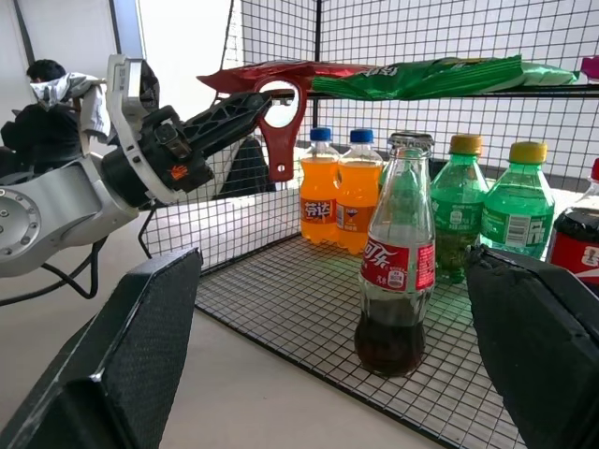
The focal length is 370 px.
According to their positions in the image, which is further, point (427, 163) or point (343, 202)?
point (343, 202)

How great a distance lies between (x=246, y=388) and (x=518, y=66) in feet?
0.906

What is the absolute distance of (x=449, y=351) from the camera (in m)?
0.313

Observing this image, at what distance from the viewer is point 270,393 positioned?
0.903 feet

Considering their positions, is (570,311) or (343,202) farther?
(343,202)

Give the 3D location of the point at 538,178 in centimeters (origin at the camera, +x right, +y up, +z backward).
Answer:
(22.0, 4.1, -33.5)

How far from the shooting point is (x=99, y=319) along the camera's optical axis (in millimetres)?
65

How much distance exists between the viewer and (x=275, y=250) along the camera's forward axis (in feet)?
1.675

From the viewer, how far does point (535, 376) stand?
6.9 cm

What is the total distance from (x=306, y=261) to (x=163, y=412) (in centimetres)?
40.3

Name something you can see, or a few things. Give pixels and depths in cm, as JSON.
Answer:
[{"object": "orange bottles", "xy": [331, 199], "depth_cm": 49.9}]

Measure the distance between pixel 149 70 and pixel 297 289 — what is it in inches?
10.05

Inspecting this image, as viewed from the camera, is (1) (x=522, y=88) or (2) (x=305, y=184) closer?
(1) (x=522, y=88)

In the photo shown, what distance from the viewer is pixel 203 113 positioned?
290 millimetres

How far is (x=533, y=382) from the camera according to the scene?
0.229 ft

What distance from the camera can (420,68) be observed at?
24.9 cm

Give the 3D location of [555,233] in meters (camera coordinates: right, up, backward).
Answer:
(0.211, -0.009, -0.300)

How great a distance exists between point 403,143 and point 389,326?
5.24 inches
